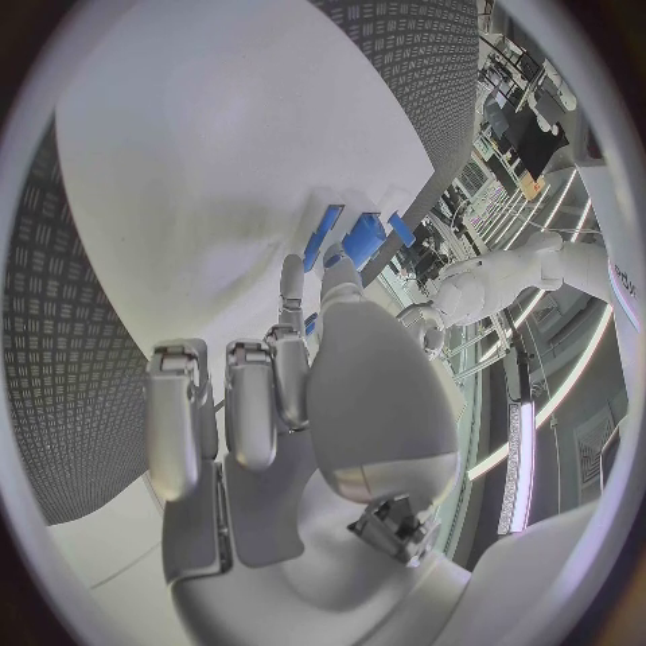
Between pixel (428, 269) and pixel (337, 123), what's closest to the camera? Format: JSON
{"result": "pixel (337, 123)"}
Estimate depth: pixel (244, 198). Report lengths in millimeters. Format: JSON
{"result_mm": 71}
What is the distance between the camera and pixel (238, 334) in millimeters? Format: JSON
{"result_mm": 169}
I wonder if pixel (209, 148) is further away from the camera than pixel (312, 170). Format: JSON
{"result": false}
